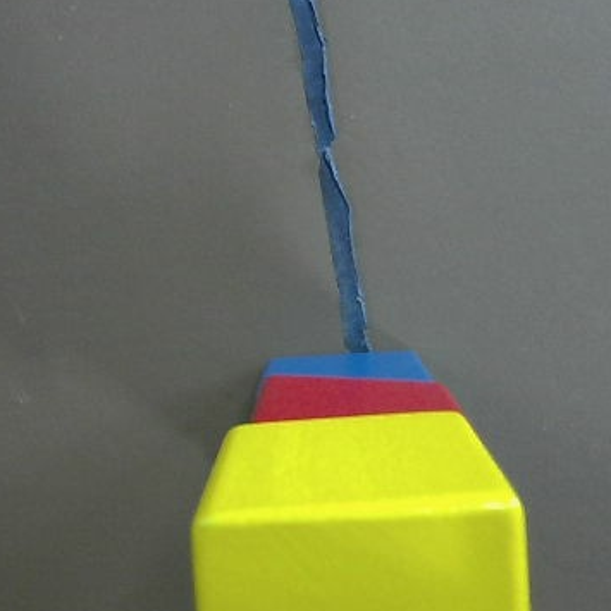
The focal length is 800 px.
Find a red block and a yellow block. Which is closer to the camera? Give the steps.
Red block: pixel (290, 396), depth ≈ 21.4 cm
Yellow block: pixel (367, 530), depth ≈ 13.0 cm
Comparison: 13.0 < 21.4
Closer: yellow block
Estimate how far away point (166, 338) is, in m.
0.27
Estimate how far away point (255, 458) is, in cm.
15.3
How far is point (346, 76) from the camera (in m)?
0.26
